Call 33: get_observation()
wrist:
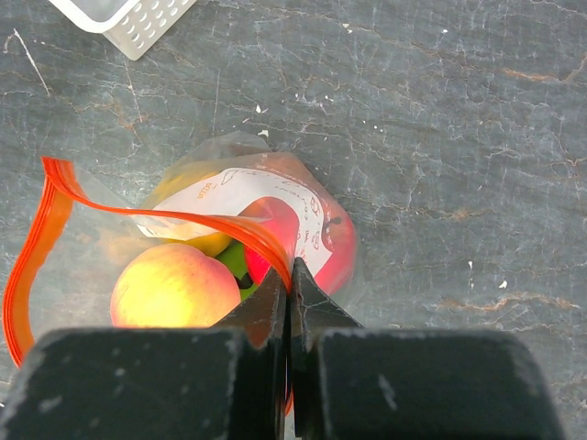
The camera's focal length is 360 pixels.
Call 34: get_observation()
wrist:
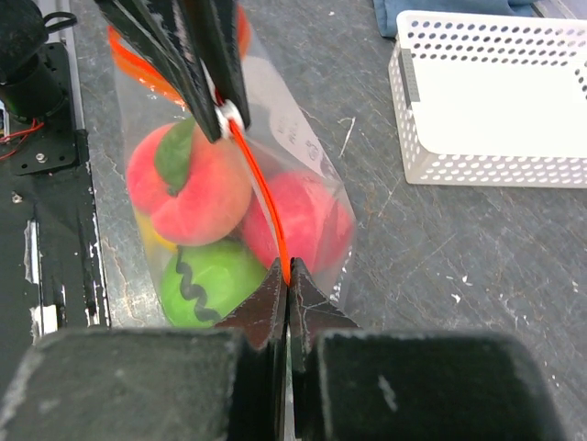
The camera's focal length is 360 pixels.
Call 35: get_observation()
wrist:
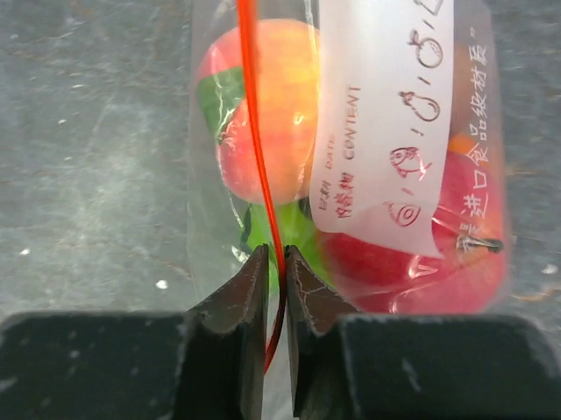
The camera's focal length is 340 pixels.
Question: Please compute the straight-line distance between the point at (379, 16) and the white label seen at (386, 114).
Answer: 4.0 cm.

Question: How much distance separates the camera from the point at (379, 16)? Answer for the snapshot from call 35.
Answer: 13.9 cm.

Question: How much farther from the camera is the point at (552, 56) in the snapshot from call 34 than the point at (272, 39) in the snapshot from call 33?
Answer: 13.0 cm.

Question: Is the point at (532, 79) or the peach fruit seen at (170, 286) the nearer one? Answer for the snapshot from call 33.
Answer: The peach fruit seen at (170, 286).

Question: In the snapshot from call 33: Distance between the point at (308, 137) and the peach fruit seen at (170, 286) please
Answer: 22.2 cm.

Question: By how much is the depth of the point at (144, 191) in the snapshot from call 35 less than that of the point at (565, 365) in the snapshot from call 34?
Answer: 11.7 cm.

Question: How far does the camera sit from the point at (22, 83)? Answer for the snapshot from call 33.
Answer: 33.8 cm.

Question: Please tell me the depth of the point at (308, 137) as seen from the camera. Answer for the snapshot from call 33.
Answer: 37.2 cm.

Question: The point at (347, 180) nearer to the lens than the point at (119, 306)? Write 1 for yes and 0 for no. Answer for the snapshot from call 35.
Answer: 1

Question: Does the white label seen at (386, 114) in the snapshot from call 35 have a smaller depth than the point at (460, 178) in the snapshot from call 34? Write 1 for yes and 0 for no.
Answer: 1

